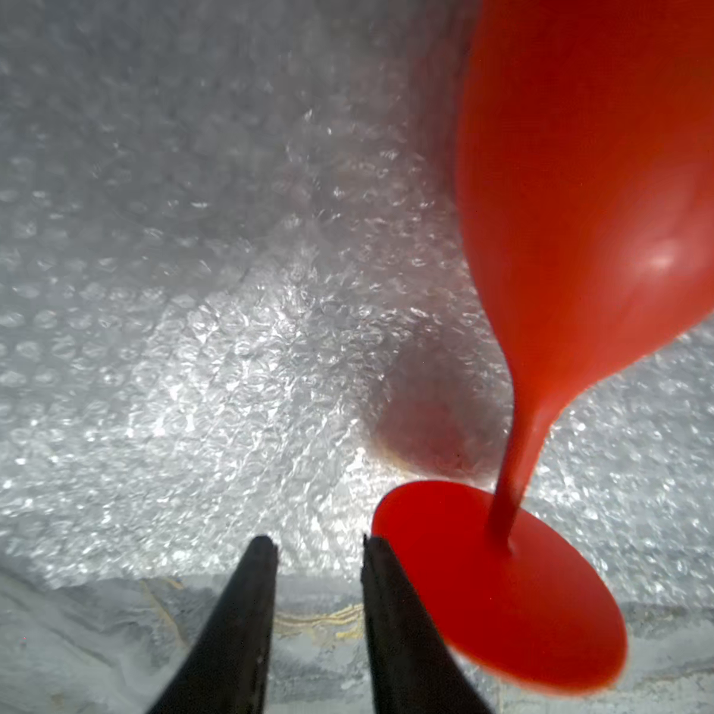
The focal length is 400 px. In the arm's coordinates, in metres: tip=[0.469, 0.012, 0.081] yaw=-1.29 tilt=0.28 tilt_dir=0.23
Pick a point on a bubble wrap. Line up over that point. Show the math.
Bubble wrap: at (162, 331)
Going straight down, the gripper lands at: (321, 440)
Error right in the image ≈ -0.060 m
Error up in the image ≈ 0.043 m
Image right, in the arm's axes = (cos(yaw), sin(yaw)) = (cos(-1.29), sin(-1.29)) = (0.277, -0.961)
Image up, in the arm's axes = (-sin(yaw), cos(yaw)) = (0.961, 0.277)
Move = error right × image right + error up × image up = -0.060 × (0.277, -0.961) + 0.043 × (0.961, 0.277) = (0.025, 0.070) m
Target = tip + move = (0.469, 0.012) + (0.025, 0.070) = (0.494, 0.082) m
Length of the move = √(0.025² + 0.070²) = 0.074 m
Lined up before the move (within 0.02 m)? 0.074 ≥ 0.02, so no
